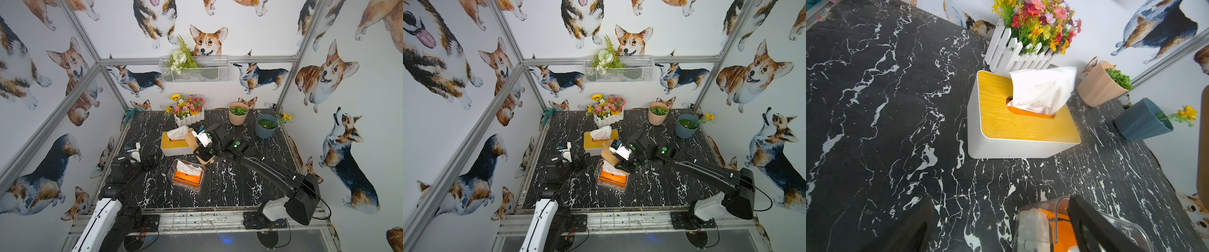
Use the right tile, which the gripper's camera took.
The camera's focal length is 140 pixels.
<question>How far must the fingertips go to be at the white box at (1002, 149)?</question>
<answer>5.8 inches</answer>
